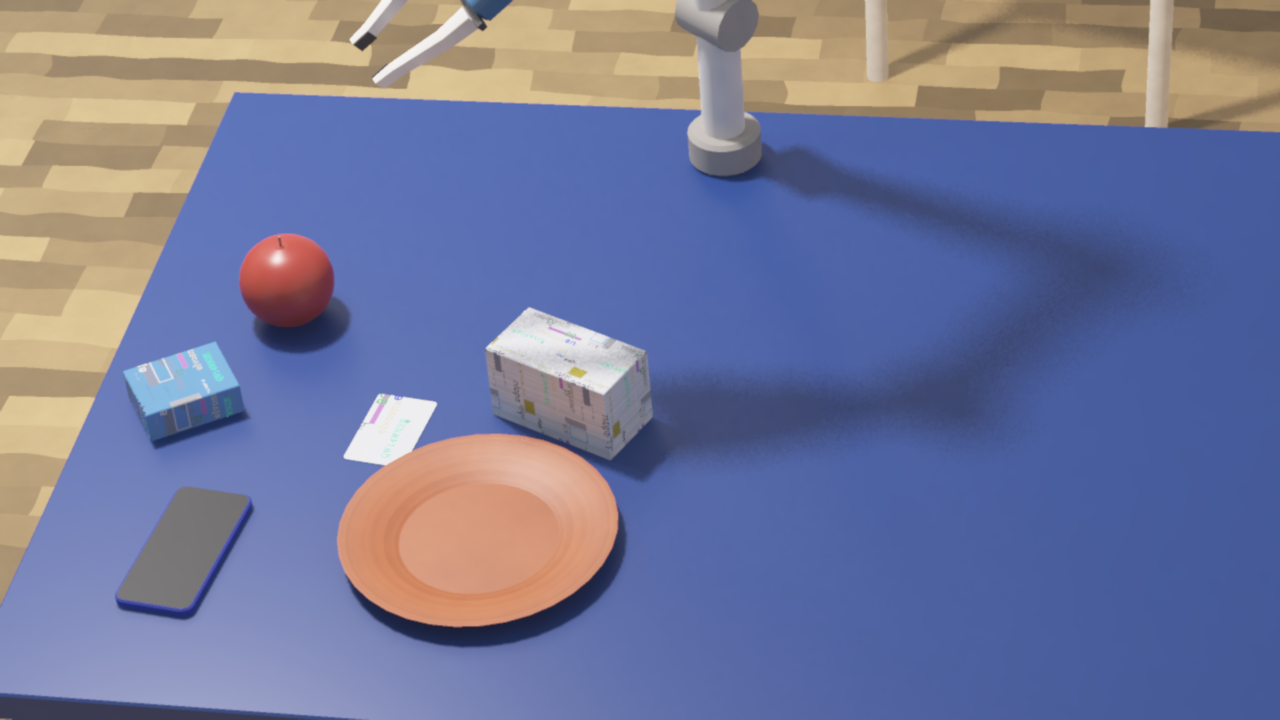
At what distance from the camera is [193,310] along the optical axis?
276.6cm

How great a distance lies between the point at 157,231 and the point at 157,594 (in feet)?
4.872

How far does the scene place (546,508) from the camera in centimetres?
252.5

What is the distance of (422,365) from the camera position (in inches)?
105.67

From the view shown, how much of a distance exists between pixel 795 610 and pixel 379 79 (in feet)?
1.779

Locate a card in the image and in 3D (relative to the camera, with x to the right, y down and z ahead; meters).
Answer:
[390,429], at (-0.212, 0.059, 2.620)

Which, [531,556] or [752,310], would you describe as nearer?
[531,556]

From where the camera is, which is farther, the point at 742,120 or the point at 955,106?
the point at 955,106

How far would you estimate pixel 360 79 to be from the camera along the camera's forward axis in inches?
162.55

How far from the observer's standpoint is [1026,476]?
2.520 metres

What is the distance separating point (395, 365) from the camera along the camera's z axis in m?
2.687

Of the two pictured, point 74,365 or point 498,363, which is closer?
point 498,363

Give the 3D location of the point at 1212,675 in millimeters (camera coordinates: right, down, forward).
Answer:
(434, 239, 2334)

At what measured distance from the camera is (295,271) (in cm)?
268.8

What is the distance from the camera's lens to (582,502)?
2516 millimetres

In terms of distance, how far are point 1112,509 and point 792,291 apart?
392 mm

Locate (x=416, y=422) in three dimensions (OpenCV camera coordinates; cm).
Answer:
(-19.1, 5.3, 262.4)

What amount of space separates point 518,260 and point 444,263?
2.66 inches
